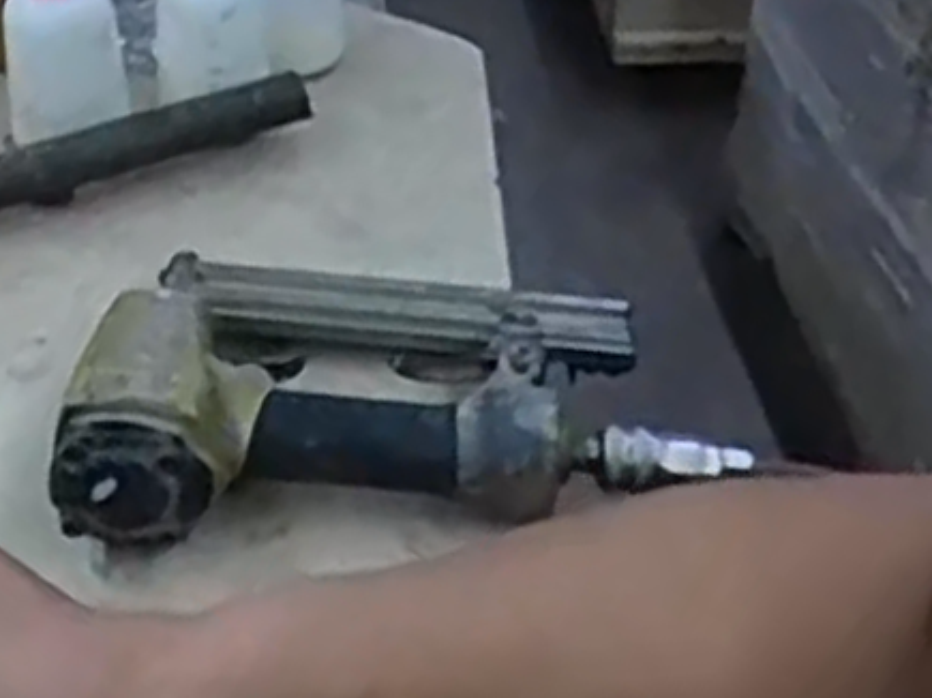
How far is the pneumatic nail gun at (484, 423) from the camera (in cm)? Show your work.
Endpoints: (53, 502), (754, 453)
Actual span ≈ 29.7 cm
Span in pixels = √((754 − 53)² + (502 − 453)²) = 703 px
Focal length ≈ 1480 px
Depth = focal length × actual span ÷ span in pixels = 1480 × 29.7 ÷ 703 = 62.5 cm
